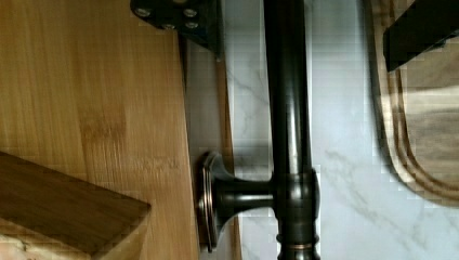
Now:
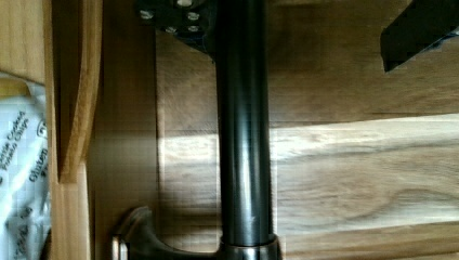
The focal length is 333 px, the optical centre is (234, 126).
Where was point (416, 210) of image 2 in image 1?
out of view
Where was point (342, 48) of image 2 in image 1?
out of view
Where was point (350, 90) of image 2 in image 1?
out of view
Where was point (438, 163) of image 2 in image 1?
out of view
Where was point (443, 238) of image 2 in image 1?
out of view
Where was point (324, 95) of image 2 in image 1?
out of view
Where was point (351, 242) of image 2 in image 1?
out of view
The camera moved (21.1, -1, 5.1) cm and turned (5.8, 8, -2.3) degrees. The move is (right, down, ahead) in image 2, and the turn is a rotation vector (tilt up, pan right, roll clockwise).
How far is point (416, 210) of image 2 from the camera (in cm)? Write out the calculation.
Match in image 1: out of view, so can't triangulate
Depth ~ 20.3 cm
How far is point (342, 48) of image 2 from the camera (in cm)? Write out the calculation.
Match in image 1: out of view, so can't triangulate
Depth ~ 20.0 cm
